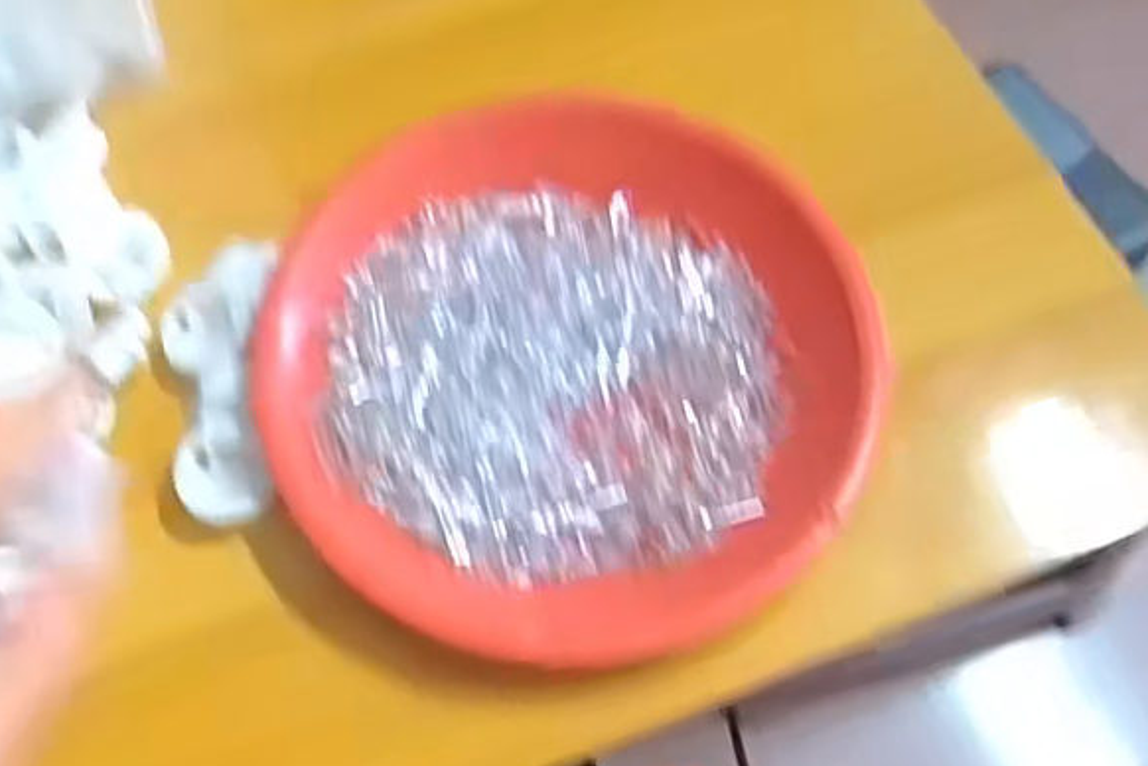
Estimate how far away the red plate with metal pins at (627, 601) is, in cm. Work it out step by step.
Opposite edges: (249, 383), (888, 383)
Actual size ≈ 20.9 cm
Size in the image = 888 - 249 = 639 px
Focal length ≈ 1160 px
Depth = focal length · actual size / size in the image = 1160 · 20.9 / 639 = 37.9 cm
